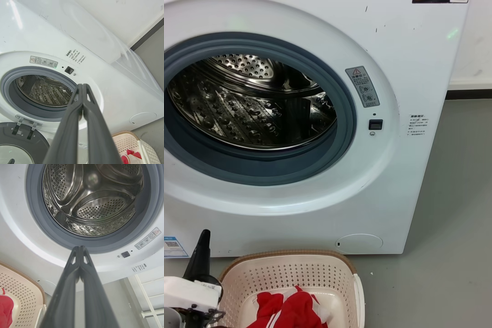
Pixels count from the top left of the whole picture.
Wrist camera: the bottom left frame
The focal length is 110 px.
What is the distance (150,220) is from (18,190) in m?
0.357

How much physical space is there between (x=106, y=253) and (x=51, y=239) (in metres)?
0.194

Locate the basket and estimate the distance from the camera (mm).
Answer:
(11, 277), 418 mm

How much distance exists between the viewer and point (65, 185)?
2.103ft

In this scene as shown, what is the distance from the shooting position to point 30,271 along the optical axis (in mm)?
473

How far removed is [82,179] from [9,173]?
1.474 ft

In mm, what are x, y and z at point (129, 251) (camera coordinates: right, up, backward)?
(159, -18, -371)

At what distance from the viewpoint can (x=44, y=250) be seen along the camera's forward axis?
408mm

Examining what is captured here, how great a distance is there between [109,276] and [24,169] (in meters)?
0.421

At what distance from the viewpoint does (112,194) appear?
0.660 metres

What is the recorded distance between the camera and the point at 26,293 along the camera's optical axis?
0.460m

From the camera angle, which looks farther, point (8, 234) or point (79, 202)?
point (79, 202)

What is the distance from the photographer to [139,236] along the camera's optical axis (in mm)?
333

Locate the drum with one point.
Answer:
[93, 198]

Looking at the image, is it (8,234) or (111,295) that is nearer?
(8,234)

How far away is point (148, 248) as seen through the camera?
35.0cm

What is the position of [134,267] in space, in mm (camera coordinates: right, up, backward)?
(183, -76, -390)

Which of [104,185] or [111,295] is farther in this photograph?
[111,295]

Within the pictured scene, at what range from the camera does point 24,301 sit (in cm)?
47.5
